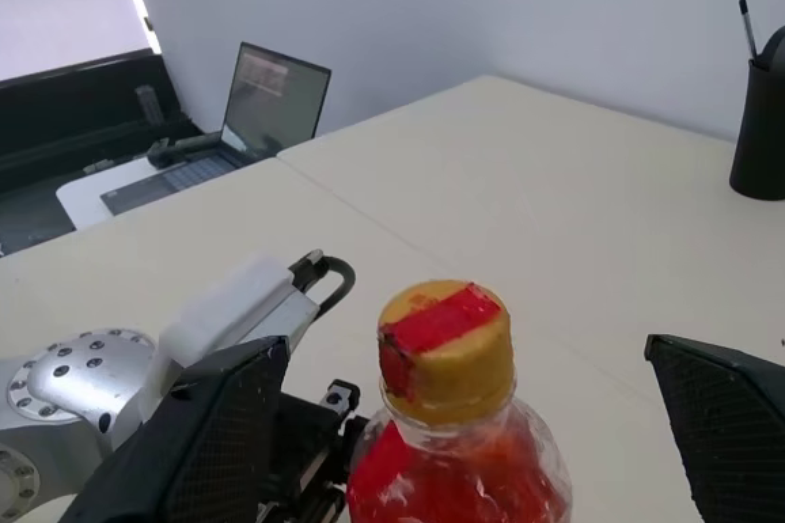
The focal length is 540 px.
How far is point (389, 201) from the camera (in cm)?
55.7
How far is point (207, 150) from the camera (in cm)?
98.2
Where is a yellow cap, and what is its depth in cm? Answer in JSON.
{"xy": [444, 347], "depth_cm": 10.5}
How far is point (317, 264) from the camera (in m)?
0.199
